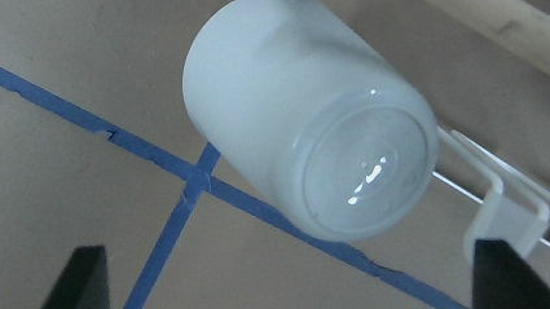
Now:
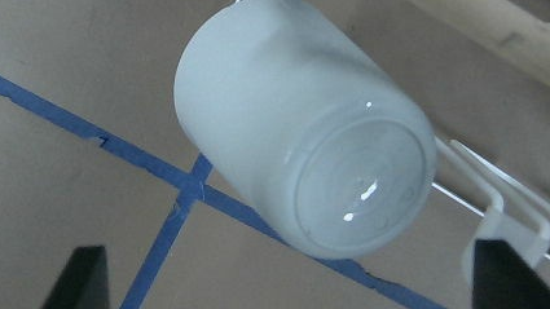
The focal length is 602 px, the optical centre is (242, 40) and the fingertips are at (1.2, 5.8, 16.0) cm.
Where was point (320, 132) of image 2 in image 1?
[326, 119]
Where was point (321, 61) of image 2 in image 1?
[326, 51]
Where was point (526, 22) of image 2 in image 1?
[523, 11]
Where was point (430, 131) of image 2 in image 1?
[432, 118]
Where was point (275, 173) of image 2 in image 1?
[282, 159]
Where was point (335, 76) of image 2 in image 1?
[340, 66]
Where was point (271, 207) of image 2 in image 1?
[279, 192]
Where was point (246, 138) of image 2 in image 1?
[256, 125]
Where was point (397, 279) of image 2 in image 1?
[400, 267]
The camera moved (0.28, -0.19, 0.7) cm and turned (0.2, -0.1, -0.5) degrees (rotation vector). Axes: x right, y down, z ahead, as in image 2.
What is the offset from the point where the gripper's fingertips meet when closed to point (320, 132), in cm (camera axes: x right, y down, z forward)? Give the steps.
Same point in image 1: (326, 119)
Lens distortion: small
Corrected for the turn = (326, 119) rotated by (-0.2, 0.1, 0.5) degrees = (326, 122)
Shift in y = 122 - 132 = -10 px
Pixels from centre = 122 - 40 = 82 px
Depth = (focal length * move down - pixels from centre * move ahead) / shift = (602 * (-0.19) - 82 * 0.7) / (-10) = (-114.38 - 57.4) / (-10) = -171.78 / (-10) = 17.2 cm
Right of the camera = (x - centre x) * depth / focal length = (320 - 242) * 17.2 / 602 = 2.2 cm
Down from the camera = (y - centre y) * depth / focal length = (132 - 40) * 17.2 / 602 = 2.6 cm
Offset = (right, down, depth) - fingertips = (2.2, 2.6, 17.2) - (1.2, 5.8, 16.0) = (1.0, -3.2, 1.2) cm
Between the fingers? no
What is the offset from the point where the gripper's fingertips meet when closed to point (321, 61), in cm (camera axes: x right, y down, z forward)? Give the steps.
Same point in image 1: (326, 51)
Lens distortion: small
Corrected for the turn = (326, 51) rotated by (-0.2, 0.1, 0.5) degrees = (327, 54)
Shift in y = 54 - 61 = -7 px, too small to triangulate
Depth: about 19.1 cm
Right of the camera = (x - centre x) * depth / focal length = (321 - 242) * 19.1 / 602 = 2.5 cm
Down from the camera = (y - centre y) * depth / focal length = (61 - 40) * 19.1 / 602 = 0.7 cm
Offset = (right, down, depth) - fingertips = (2.5, 0.7, 19.1) - (1.2, 5.8, 16.0) = (1.3, -5.1, 3.1) cm
Between the fingers? no
